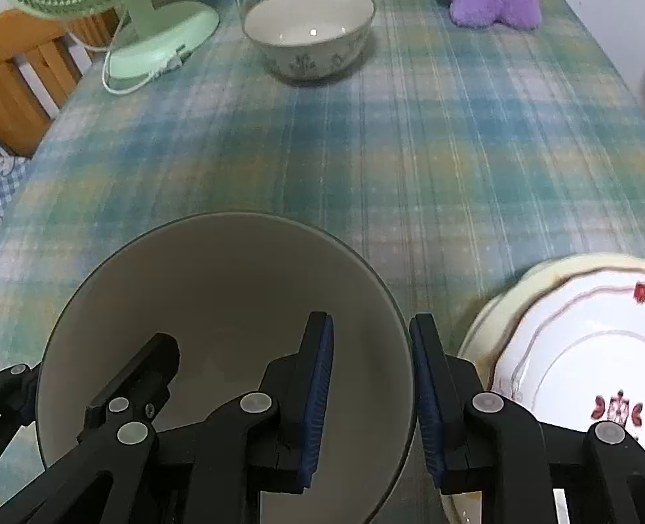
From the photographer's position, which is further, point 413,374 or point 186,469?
point 413,374

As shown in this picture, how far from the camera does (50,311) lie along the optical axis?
0.29 meters

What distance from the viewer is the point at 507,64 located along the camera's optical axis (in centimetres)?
36.1

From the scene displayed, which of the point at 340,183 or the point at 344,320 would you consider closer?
the point at 344,320

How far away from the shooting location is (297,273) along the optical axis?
139mm

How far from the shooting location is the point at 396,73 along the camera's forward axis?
1.212 ft

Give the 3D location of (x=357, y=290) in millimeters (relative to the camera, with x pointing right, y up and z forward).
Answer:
(11, -9, 123)

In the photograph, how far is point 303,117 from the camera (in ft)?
1.16

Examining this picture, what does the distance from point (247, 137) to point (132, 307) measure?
0.797 feet

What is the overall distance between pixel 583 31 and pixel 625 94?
0.14 meters

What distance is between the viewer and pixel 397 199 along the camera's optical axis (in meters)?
0.30

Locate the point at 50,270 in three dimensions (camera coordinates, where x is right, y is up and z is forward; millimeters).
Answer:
(-253, -14, 313)

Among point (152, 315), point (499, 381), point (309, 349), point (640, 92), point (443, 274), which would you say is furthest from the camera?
point (640, 92)

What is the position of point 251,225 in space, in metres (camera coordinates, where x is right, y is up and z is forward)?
(-0.025, 0.012, 0.139)

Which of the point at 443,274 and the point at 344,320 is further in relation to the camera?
the point at 443,274

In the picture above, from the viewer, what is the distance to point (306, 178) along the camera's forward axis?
31.9 cm

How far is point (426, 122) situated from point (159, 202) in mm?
244

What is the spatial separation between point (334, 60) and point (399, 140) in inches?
3.71

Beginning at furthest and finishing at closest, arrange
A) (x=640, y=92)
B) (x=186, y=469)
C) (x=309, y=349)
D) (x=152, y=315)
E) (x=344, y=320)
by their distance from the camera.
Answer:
(x=640, y=92), (x=152, y=315), (x=344, y=320), (x=309, y=349), (x=186, y=469)

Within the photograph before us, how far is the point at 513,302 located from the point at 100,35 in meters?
0.72

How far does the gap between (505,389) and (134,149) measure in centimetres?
38.3

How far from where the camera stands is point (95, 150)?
380 millimetres

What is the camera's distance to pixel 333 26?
1.196 feet
